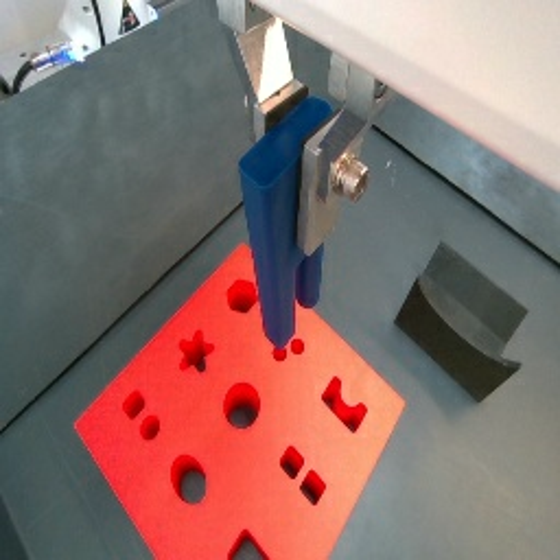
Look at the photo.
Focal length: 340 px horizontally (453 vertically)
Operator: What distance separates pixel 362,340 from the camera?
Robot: 427 millimeters.
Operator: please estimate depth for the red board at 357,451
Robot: 321 millimeters.
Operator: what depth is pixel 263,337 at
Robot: 368 millimeters.
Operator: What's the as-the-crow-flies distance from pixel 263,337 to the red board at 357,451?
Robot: 126 millimeters.
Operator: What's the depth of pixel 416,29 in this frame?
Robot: 67 millimeters.
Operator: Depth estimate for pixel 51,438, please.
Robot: 361 millimeters.
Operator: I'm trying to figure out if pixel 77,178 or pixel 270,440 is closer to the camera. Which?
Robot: Pixel 270,440.
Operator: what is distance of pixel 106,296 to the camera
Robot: 407 millimeters.
